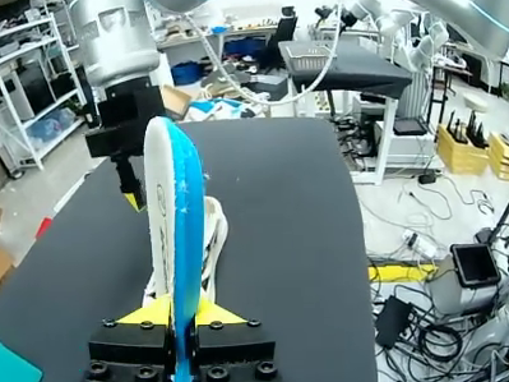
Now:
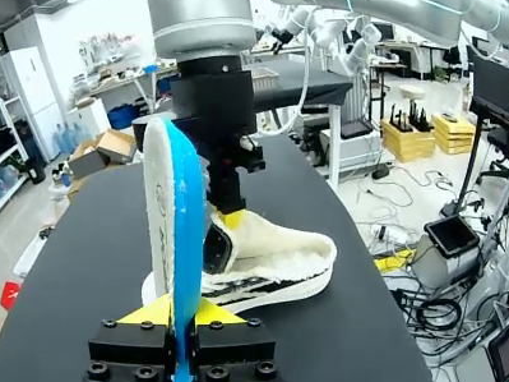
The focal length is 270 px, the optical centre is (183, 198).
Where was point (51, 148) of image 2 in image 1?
hidden
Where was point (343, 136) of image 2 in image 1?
[397, 131]
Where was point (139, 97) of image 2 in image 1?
[205, 56]
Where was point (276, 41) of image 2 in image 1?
[341, 22]
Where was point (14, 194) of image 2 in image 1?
[69, 136]
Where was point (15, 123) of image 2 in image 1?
[77, 69]
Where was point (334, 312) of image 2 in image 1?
[307, 304]
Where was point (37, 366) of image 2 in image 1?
[46, 291]
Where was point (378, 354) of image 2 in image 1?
[332, 360]
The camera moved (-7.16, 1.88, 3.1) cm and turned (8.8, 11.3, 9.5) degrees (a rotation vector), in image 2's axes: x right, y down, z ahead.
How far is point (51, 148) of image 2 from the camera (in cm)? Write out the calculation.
Match in image 1: hidden, so can't triangulate
Estimated depth ~ 379.7 cm
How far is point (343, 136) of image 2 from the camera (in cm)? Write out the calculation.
Match in image 1: (397, 131)
Lens distortion: too large to triangulate
Estimated depth ~ 158.9 cm
